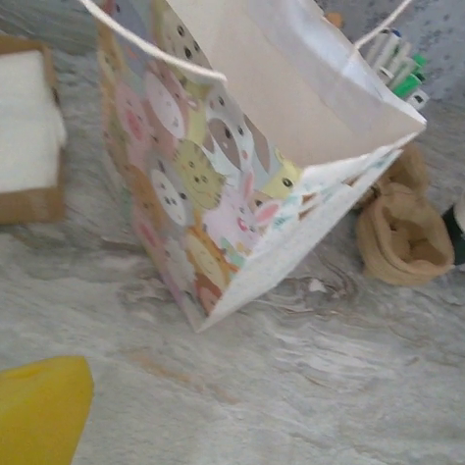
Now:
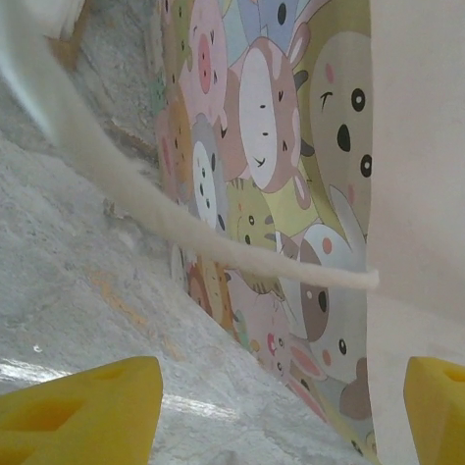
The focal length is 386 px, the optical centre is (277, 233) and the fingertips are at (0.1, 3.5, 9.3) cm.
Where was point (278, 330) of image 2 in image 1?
[237, 205]
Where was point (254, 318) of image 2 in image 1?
[228, 225]
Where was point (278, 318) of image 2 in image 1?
[232, 198]
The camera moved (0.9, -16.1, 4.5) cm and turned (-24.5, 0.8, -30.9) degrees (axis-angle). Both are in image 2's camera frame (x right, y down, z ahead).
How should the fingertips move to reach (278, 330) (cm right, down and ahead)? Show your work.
Match in image 1: (237, 205)
Lens distortion: small
With the camera's turn undone = (237, 205) rotated by (24.5, -0.8, 30.9) degrees = (297, 9)
Parallax in y = 9 - 330 = -321 px
Pixels from centre = 9 - 233 = -224 px
Depth = (focal length * move down - pixels from centre * move ahead) / parallax = (386 * (-16.1) - (-224) * 4.5) / (-321) = (-6214.6 - (-1008)) / (-321) = -5206.6 / (-321) = 16.2 cm
Right of the camera = (x - centre x) * depth / focal length = (278 - 277) * 16.2 / 386 = 0.0 cm
Down from the camera = (y - centre y) * depth / focal length = (330 - 233) * 16.2 / 386 = 4.1 cm
Offset = (right, down, depth) - fingertips = (0.0, 4.1, 16.2) - (0.1, 3.5, 9.3) = (-0.1, 0.6, 6.9) cm
Would the fingertips close on that exact spot? no
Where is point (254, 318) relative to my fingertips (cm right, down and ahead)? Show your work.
Match in image 1: (228, 225)
Lens distortion: small
With the camera's turn undone = (228, 225) rotated by (24.5, -0.8, 30.9) degrees = (277, 26)
Parallax in y = 26 - 318 = -292 px
Pixels from centre = 26 - 233 = -207 px
Depth = (focal length * move down - pixels from centre * move ahead) / parallax = (386 * (-16.1) - (-207) * 4.5) / (-292) = (-6214.6 - (-931.5)) / (-292) = -5283.1 / (-292) = 18.1 cm
Right of the camera = (x - centre x) * depth / focal length = (254 - 277) * 18.1 / 386 = -1.1 cm
Down from the camera = (y - centre y) * depth / focal length = (318 - 233) * 18.1 / 386 = 4.0 cm
Offset = (right, down, depth) - fingertips = (-1.1, 4.0, 18.1) - (0.1, 3.5, 9.3) = (-1.2, 0.5, 8.8) cm
Would the fingertips close on that exact spot? no
